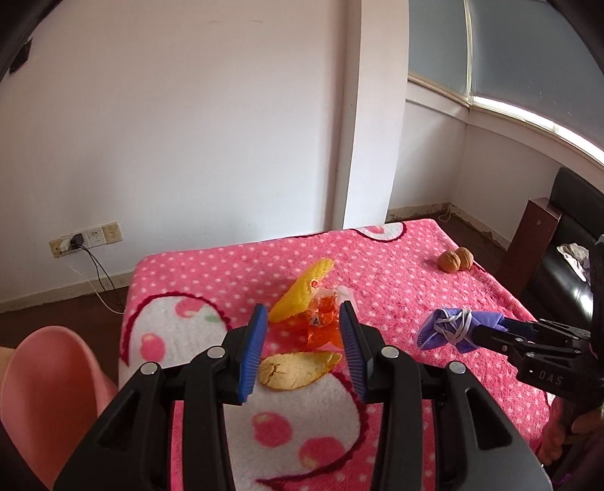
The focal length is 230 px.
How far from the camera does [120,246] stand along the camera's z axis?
75.6 cm

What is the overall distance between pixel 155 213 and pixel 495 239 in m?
2.16

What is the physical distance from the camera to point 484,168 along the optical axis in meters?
1.29

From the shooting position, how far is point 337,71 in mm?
735

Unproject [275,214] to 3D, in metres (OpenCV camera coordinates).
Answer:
(-0.123, -0.152, 1.013)

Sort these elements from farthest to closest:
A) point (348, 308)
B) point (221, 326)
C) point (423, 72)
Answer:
point (423, 72) > point (221, 326) > point (348, 308)

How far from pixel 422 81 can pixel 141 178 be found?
147.6cm

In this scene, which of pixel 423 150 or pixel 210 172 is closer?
pixel 210 172

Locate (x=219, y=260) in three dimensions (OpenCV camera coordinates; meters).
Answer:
(-0.108, 0.015, 0.287)

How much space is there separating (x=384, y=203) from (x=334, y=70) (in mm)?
668

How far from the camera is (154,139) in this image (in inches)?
24.71

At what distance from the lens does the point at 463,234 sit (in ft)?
4.68

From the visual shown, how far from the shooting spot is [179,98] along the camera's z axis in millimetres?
589

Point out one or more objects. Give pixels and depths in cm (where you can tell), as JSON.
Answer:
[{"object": "peel", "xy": [295, 368], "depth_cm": 17.8}, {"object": "tub", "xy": [49, 378]}]

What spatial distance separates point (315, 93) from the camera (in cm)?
76.8

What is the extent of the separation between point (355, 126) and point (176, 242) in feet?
2.83

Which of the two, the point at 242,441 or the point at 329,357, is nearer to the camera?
the point at 242,441

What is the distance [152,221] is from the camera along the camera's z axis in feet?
2.56
